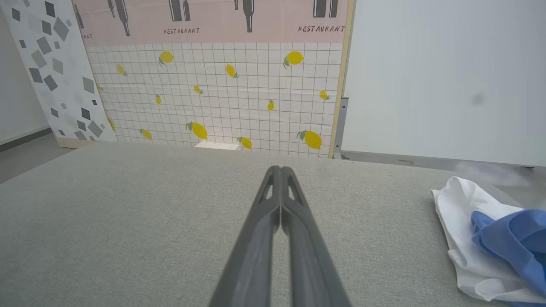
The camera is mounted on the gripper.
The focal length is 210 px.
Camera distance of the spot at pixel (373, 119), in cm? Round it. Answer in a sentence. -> The camera sees the spot at pixel (373, 119) at a depth of 102 cm.
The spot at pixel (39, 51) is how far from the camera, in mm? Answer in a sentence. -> Looking through the camera, the spot at pixel (39, 51) is about 1071 mm away.
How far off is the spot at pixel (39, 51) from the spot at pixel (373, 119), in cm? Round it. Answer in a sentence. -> The estimated distance from the spot at pixel (39, 51) to the spot at pixel (373, 119) is 180 cm.
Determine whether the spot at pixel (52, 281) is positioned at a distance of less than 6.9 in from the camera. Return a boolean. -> False
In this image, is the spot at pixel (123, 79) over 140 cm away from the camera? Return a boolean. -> False
